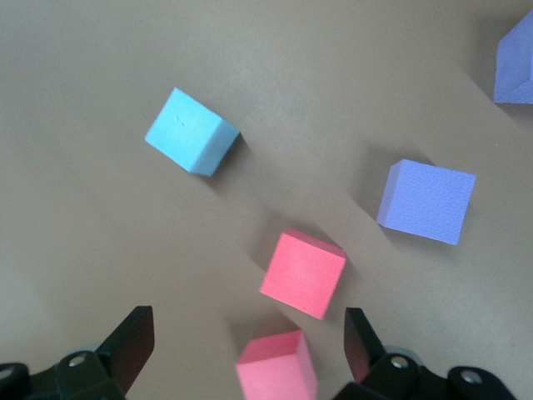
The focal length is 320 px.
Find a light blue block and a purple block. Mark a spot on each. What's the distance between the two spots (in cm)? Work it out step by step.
Light blue block: pixel (191, 132), depth ≈ 31.3 cm
Purple block: pixel (427, 202), depth ≈ 26.9 cm
Offset across the image ≈ 21.8 cm
Depth offset = 31.3 - 26.9 = 4.4 cm
Total distance = √(offset across the image² + depth offset²) = √(21.8² + 4.4²) = 22.2 cm
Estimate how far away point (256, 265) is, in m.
0.360
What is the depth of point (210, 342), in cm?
37.1
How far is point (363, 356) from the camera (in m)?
0.117
